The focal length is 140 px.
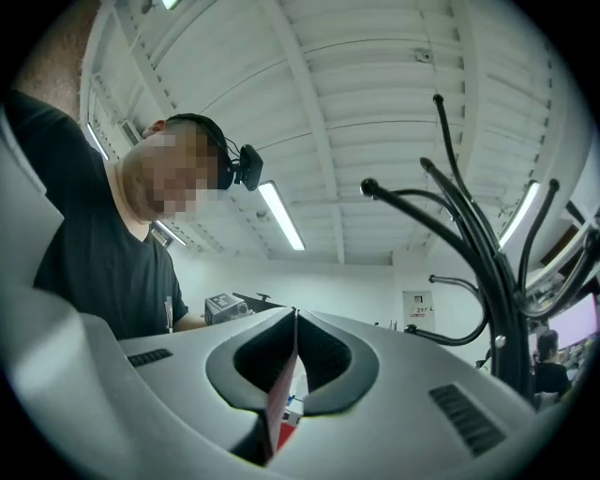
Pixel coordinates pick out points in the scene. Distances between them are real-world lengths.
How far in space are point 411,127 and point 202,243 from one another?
16.790ft

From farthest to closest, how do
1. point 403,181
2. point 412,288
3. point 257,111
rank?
point 412,288
point 403,181
point 257,111

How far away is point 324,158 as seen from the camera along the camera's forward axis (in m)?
1.228

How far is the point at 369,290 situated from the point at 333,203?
59.34 inches

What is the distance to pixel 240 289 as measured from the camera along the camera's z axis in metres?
2.771

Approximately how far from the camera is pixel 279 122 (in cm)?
116.7

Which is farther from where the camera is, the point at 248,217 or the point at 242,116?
the point at 248,217

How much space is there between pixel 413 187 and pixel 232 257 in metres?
3.898

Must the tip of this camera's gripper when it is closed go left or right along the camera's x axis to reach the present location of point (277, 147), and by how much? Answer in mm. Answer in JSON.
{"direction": "left", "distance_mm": 235}

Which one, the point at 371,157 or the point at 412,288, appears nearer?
the point at 371,157

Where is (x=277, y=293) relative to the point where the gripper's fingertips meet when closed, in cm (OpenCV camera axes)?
(-39.9, 96.1, 238.8)

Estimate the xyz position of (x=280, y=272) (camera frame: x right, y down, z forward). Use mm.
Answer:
(-387, 672, 2790)

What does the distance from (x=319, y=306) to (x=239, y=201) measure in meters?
2.145

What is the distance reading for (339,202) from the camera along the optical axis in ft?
5.048

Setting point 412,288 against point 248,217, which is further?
point 248,217

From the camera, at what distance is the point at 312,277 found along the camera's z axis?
8.236 feet

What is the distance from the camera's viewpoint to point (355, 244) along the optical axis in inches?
90.24

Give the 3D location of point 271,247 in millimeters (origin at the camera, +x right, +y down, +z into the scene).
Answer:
(-624, 173, 3040)

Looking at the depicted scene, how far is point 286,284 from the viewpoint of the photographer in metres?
2.579

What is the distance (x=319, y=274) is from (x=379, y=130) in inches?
89.19

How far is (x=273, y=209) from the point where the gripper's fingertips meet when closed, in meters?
1.550

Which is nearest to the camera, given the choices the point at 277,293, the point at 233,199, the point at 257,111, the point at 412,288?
the point at 257,111

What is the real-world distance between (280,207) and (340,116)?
3.562ft

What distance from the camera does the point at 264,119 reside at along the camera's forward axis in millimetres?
1163

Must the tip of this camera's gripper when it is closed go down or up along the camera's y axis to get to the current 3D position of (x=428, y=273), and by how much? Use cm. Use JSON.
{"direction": "down", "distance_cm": 46.1}

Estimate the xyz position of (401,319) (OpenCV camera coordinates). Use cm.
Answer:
(130.9, 103.2, 144.1)

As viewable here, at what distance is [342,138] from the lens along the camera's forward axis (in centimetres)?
116.0
